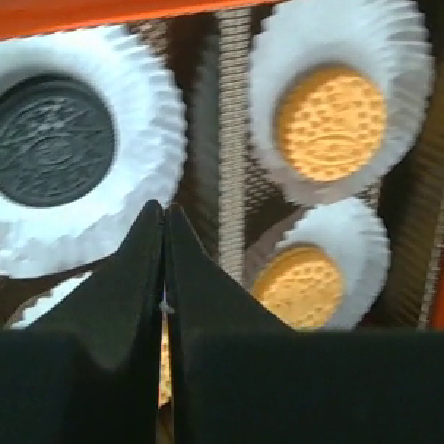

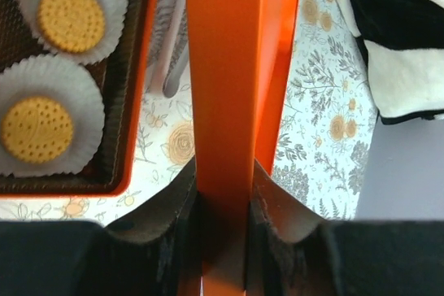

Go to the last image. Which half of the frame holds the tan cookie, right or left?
left
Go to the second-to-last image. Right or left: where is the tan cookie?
right
